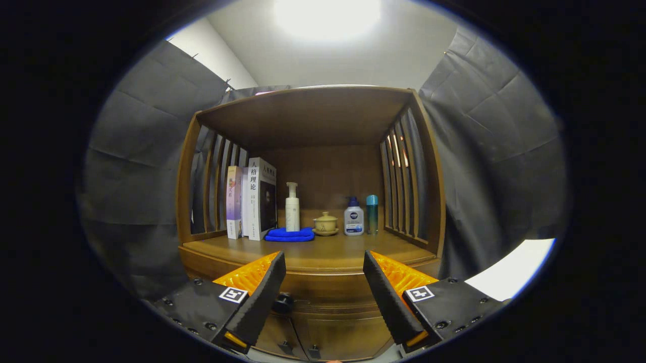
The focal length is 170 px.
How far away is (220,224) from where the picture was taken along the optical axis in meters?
0.415

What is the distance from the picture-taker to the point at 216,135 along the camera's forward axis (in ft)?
1.308

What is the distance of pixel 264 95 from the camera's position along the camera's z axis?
28.8 centimetres

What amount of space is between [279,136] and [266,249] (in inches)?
15.75

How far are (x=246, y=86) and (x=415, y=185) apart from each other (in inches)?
116.13

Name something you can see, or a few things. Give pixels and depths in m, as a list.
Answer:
- countertop [327, 252]: 0.328 m
- slim teal bottle [372, 215]: 0.489 m
- white pump bottle [292, 207]: 0.493 m
- dark knob [283, 302]: 0.205 m
- small lidded yellowish cup [326, 223]: 0.490 m
- folded blue cloth [290, 234]: 0.426 m

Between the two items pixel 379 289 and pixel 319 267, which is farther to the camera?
pixel 319 267

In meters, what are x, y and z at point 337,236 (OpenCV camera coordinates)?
(0.030, 0.168, 0.481)

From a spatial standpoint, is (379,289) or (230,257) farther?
(230,257)

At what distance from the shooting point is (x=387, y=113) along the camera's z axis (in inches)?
14.72

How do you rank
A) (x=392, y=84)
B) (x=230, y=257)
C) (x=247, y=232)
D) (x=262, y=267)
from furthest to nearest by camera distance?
(x=392, y=84), (x=247, y=232), (x=230, y=257), (x=262, y=267)

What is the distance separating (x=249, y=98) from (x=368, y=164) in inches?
18.77

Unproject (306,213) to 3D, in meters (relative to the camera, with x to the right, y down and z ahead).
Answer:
(-0.077, 0.106, 0.594)

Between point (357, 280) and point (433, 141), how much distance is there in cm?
29.8

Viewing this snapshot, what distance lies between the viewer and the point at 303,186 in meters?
0.607

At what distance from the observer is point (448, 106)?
880 millimetres

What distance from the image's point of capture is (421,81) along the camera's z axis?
6.460 ft

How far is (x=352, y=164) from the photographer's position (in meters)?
0.612
